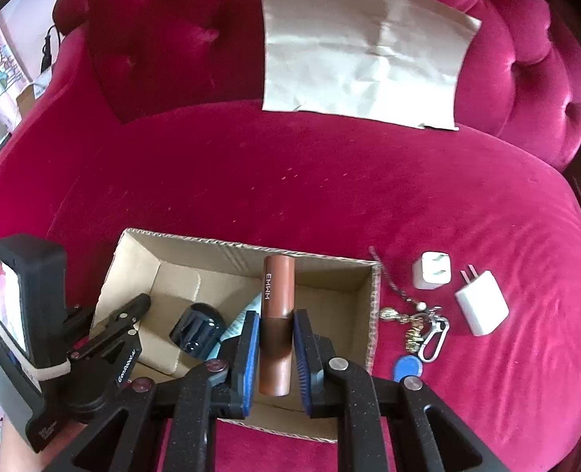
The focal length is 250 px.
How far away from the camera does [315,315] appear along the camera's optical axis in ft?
0.651

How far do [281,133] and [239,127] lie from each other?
0.066 metres

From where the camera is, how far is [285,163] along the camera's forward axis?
0.280m

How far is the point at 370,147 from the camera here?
28.4cm

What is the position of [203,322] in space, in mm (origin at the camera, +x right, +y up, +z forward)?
(-68, -67, 174)

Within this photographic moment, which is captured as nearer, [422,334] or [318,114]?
[422,334]

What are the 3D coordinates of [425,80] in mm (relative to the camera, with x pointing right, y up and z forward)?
(211, 244, 281)

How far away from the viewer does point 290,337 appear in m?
0.106

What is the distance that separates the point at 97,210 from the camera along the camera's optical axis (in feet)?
0.919

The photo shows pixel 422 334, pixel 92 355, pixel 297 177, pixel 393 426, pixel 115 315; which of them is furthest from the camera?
pixel 297 177

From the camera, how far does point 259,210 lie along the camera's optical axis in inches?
9.94

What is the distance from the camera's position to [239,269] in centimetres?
20.3

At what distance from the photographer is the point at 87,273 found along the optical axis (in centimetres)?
23.3

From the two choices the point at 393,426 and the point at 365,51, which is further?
the point at 365,51

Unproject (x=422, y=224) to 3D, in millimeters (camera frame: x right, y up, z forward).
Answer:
(139, 14, 232)

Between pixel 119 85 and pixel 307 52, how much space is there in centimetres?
39.2

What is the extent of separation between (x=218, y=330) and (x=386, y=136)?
302 mm

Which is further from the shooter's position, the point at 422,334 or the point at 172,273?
the point at 172,273

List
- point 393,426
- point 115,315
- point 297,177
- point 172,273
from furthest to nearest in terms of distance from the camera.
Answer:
point 297,177, point 172,273, point 115,315, point 393,426

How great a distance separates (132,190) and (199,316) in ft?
0.753

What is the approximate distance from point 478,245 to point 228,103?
1.376ft

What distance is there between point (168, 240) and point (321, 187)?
16.3 centimetres

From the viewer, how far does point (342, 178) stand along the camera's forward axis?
0.264m
